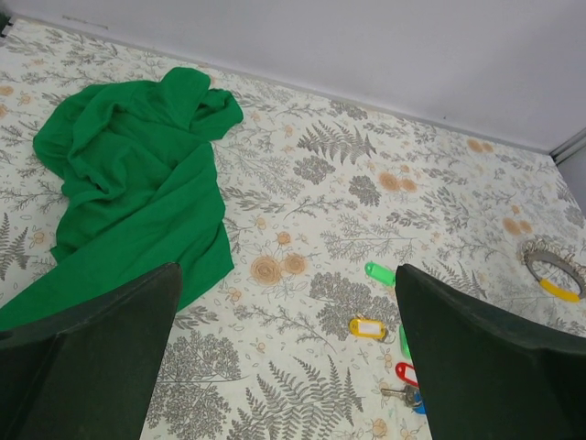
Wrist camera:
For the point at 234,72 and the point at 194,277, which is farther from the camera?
The point at 234,72
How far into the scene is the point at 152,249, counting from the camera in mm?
370 millimetres
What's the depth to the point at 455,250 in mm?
579 millimetres
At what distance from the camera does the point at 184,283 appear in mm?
388 millimetres
